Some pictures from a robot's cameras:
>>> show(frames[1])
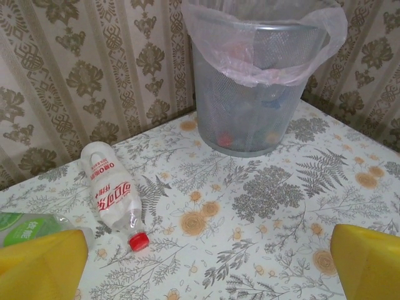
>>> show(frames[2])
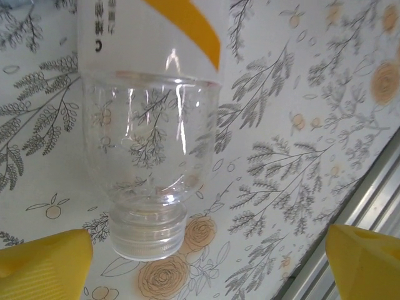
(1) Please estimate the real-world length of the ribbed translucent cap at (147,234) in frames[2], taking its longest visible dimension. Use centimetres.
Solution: approximately 3.6 centimetres
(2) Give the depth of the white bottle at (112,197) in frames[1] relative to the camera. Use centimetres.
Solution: approximately 41.1 centimetres
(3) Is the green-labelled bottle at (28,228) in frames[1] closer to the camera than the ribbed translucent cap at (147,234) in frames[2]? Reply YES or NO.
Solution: NO
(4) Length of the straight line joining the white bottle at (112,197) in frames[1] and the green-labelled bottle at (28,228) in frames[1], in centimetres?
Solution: approximately 12.3 centimetres
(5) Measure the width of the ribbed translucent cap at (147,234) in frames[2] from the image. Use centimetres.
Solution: approximately 2.6 centimetres
